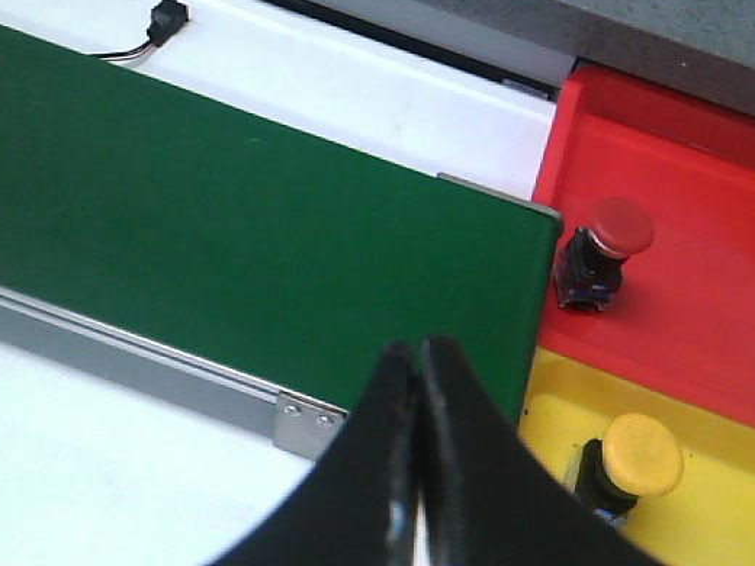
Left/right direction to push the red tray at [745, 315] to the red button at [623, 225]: left.
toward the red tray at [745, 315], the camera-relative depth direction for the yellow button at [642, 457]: farther
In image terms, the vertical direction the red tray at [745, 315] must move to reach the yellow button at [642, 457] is down.
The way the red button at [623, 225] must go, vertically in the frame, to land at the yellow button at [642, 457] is down.
